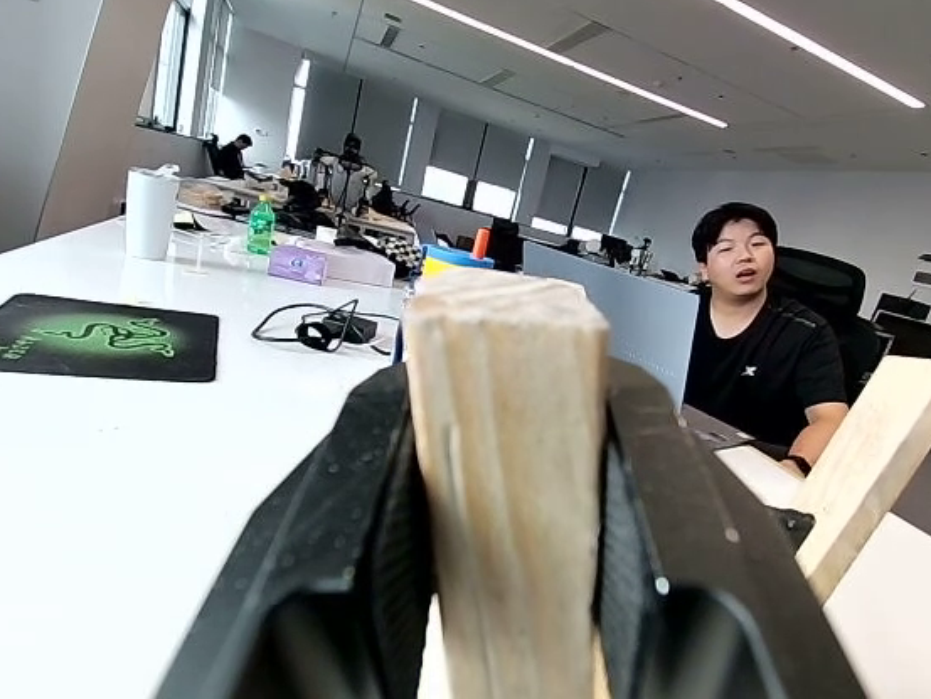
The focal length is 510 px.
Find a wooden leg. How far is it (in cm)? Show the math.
Pixel: (505, 349)
Edge pixels: (426, 484), (598, 484)
Span in the image = 598 - 426 = 172 px
Physical span ≈ 2.2 cm
Depth = focal length × physical span / span in the image = 510 × 2.2 / 172 = 6.5 cm
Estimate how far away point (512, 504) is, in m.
0.067
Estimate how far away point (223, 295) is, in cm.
89.9
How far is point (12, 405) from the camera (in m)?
0.436
